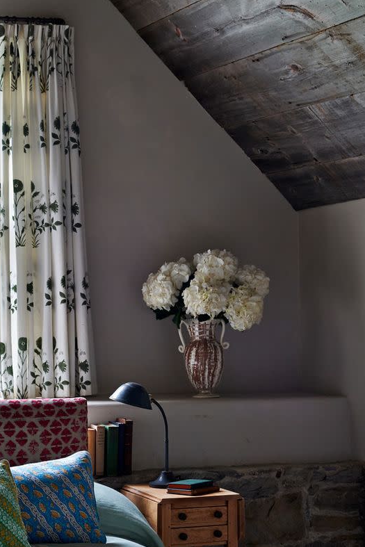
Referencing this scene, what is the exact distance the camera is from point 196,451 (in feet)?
15.5

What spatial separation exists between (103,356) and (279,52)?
1729 millimetres

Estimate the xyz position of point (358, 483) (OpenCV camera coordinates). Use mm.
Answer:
(841, 1006, 4866)

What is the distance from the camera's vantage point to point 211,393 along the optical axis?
16.2ft

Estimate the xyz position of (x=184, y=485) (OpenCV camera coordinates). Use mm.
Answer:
(8, 890, 4229)

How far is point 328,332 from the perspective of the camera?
17.0ft

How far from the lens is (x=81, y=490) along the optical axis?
3.76 m

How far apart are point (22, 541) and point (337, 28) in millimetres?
2239

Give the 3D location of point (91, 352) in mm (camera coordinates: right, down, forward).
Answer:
(-436, 376, 4796)

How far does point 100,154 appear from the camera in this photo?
507 centimetres

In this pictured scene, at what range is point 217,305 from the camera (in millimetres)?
4712

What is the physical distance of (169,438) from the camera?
4.67m

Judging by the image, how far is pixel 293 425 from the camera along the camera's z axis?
16.0 ft

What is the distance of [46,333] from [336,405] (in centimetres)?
146

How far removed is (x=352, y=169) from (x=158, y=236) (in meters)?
1.05

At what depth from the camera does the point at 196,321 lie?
4.87 metres

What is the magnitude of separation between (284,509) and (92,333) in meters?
1.23

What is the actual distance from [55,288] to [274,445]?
1289mm
